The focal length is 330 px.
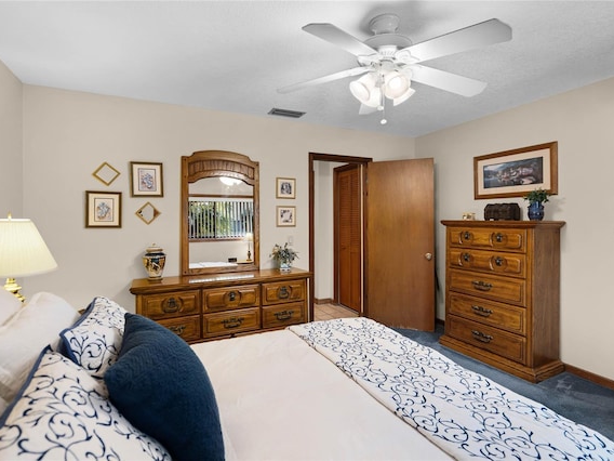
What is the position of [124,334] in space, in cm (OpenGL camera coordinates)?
(-65, -37, -117)

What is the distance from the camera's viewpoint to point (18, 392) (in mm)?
744

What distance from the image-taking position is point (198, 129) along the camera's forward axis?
341 cm

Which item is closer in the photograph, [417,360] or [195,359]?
[195,359]

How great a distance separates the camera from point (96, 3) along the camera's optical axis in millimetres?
1760

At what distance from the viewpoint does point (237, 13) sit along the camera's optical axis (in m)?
1.84

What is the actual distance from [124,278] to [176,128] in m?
1.54

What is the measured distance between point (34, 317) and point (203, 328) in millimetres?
2000

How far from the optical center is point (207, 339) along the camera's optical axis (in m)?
3.01

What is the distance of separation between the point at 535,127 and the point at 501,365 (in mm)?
2318

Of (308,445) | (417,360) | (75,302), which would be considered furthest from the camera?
(75,302)

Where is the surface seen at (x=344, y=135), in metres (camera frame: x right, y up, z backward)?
(0.47, 1.19, -4.17)

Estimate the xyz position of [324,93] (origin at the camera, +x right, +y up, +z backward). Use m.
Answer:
(0.16, 1.24, -3.00)

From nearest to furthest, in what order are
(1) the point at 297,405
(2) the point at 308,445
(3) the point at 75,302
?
(2) the point at 308,445
(1) the point at 297,405
(3) the point at 75,302

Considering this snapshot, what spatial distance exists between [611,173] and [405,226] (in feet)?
6.49

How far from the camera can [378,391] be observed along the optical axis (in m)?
1.34

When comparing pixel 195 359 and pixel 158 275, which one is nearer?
pixel 195 359

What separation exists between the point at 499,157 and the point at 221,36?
3066mm

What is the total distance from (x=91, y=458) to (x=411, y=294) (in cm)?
398

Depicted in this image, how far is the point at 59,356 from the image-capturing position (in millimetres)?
896

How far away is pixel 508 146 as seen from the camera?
11.5 feet

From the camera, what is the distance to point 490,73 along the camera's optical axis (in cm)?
262

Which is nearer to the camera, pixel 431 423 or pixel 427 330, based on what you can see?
pixel 431 423
